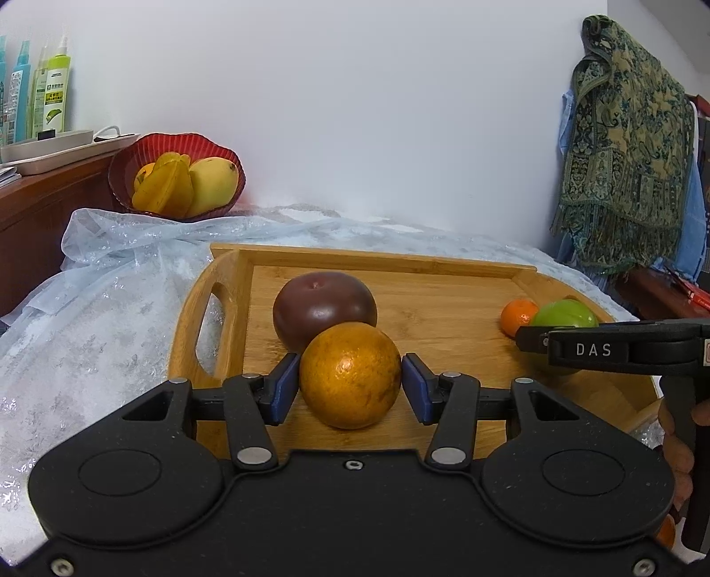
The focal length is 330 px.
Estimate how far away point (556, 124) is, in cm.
62.3
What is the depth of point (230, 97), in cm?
52.0
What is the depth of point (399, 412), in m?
0.18
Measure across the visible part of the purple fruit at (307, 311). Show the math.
Actual span ≈ 6.4 cm
Opposite edges: (274, 325), (368, 288)
Span in the image = sqrt((368 - 274)^2 + (325 - 288)^2) = 101 px
